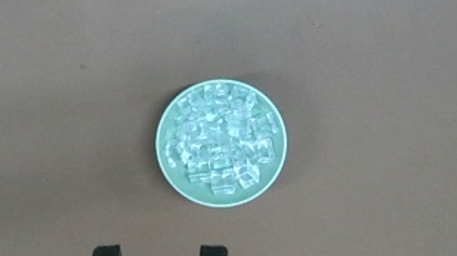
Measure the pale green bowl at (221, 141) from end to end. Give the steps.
Real span ≈ 13.6 cm
Opposite edges: (156, 144), (287, 144)
Span in the image = 287 − 156 = 131 px
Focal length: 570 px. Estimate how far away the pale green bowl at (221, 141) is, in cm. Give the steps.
Distance = focal length × real span ÷ span in the image = 570 × 13.6 ÷ 131 = 59.2 cm
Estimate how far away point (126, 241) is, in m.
0.65
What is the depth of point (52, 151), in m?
0.64
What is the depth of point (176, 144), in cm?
60.2
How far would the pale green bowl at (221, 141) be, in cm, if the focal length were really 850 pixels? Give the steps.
Distance = focal length × real span ÷ span in the image = 850 × 13.6 ÷ 131 = 88.2 cm
